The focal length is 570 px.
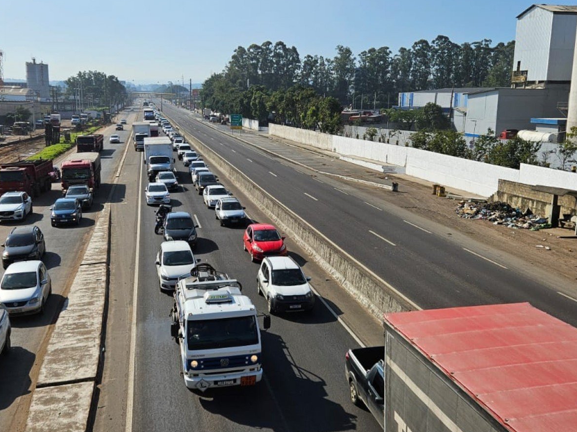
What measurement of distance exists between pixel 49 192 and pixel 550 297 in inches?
1523

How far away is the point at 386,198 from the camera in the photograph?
45194 millimetres

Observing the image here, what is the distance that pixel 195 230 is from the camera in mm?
29319

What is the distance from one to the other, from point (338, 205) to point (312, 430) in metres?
28.9

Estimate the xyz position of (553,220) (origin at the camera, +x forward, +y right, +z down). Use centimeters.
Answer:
(3440, 1579, 25)

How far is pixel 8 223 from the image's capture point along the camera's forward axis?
112 ft

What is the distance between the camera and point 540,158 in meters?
45.3

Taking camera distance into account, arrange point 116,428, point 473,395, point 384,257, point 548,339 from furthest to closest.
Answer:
1. point 384,257
2. point 116,428
3. point 548,339
4. point 473,395

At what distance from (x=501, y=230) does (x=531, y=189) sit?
15.2ft

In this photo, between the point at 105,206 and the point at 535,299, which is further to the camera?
the point at 105,206

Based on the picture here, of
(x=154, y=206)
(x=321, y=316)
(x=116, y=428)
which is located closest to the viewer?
(x=116, y=428)

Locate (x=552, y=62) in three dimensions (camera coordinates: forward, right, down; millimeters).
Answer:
(77372, 35383, -20665)

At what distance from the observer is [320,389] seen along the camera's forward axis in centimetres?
1401

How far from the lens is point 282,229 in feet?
106

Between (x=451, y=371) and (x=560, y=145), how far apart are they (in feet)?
137

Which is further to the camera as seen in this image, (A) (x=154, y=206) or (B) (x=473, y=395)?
(A) (x=154, y=206)

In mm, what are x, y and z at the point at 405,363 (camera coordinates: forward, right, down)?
(9198, 1861, 2367)

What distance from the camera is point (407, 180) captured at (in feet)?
186

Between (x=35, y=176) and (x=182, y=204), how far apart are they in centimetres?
1163

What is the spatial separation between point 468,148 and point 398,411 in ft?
167

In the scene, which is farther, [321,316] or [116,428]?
[321,316]

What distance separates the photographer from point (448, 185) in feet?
170

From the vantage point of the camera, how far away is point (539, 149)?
45.4 metres
